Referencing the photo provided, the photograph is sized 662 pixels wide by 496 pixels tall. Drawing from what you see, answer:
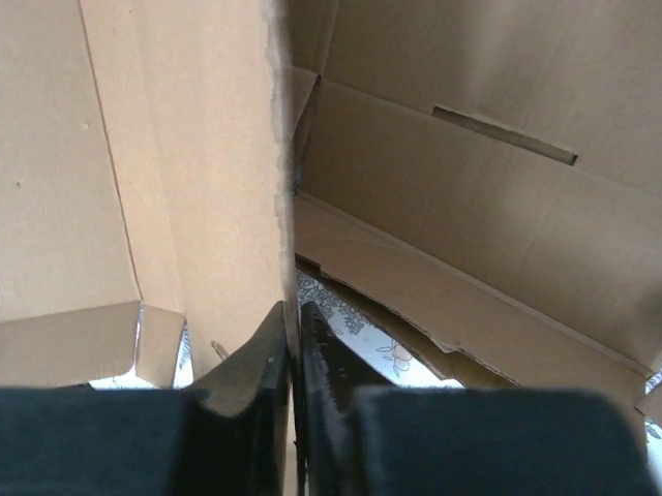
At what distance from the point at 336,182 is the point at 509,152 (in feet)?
0.281

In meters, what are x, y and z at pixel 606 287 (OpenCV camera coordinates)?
(0.107, 0.016, 0.181)

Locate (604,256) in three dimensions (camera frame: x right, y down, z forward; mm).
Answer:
(104, 3, 178)

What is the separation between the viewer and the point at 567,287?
0.622 feet

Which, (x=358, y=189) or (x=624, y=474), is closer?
(x=624, y=474)

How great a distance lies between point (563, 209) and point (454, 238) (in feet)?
0.150

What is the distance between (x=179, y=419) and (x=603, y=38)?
0.184m

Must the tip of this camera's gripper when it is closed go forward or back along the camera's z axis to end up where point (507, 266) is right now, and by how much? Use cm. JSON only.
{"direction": "forward", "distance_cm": 5.2}

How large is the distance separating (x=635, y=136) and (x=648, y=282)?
0.176 ft

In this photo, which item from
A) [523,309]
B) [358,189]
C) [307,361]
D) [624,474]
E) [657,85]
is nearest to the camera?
[624,474]

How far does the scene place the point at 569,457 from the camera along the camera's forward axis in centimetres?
3.1

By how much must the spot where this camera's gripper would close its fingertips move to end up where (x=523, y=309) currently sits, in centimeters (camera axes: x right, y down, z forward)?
(9.4, 0.7, 4.9)

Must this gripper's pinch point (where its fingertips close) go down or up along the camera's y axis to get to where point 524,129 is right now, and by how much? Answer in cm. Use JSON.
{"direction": "up", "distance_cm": 6.6}

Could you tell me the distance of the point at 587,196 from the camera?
6.90 inches

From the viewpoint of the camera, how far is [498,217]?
0.196 m

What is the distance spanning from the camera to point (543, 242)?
0.189m

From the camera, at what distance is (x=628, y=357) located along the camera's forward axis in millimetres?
185

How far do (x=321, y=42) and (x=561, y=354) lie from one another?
17.2cm

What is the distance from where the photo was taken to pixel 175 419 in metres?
0.031

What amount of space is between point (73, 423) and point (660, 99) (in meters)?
0.188

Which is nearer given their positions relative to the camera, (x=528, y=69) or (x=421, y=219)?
(x=528, y=69)

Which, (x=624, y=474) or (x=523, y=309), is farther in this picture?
(x=523, y=309)

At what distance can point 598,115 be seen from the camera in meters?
0.166

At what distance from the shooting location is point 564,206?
0.592 feet

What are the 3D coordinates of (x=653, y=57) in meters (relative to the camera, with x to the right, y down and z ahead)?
(0.104, -0.062, 0.153)

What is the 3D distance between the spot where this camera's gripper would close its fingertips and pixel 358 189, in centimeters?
9.9

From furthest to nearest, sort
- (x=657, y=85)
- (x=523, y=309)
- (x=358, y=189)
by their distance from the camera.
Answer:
(x=358, y=189)
(x=523, y=309)
(x=657, y=85)
